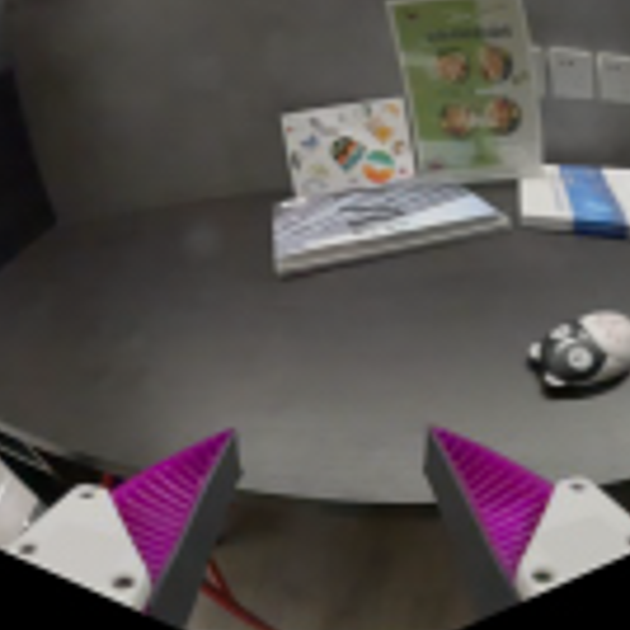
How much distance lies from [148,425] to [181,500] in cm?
24.2

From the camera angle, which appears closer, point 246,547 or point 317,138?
point 317,138

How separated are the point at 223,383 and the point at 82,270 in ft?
1.507

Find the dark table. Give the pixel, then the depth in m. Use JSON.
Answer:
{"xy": [218, 340], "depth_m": 0.412}

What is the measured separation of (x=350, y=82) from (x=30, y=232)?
86.6cm

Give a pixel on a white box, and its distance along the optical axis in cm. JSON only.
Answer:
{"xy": [622, 204], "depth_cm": 44.6}

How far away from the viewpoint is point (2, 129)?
718mm

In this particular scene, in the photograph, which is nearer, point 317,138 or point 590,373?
point 590,373

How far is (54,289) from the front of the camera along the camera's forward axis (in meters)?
0.608

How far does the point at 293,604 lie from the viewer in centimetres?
102.9

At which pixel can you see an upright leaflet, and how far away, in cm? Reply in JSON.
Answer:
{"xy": [463, 86], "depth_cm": 53.0}

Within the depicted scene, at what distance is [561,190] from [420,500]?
50.5 cm

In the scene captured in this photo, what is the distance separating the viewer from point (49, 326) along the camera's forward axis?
0.500 meters

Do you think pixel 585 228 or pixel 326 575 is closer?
pixel 585 228

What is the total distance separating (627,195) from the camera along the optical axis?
0.467m

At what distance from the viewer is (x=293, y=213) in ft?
2.026

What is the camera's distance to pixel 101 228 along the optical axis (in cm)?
82.5

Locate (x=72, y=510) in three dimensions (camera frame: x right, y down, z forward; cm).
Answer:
(-6.5, 5.5, 8.8)

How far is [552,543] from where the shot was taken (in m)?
0.071

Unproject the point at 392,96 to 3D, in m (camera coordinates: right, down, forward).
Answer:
(0.134, -0.373, 0.628)
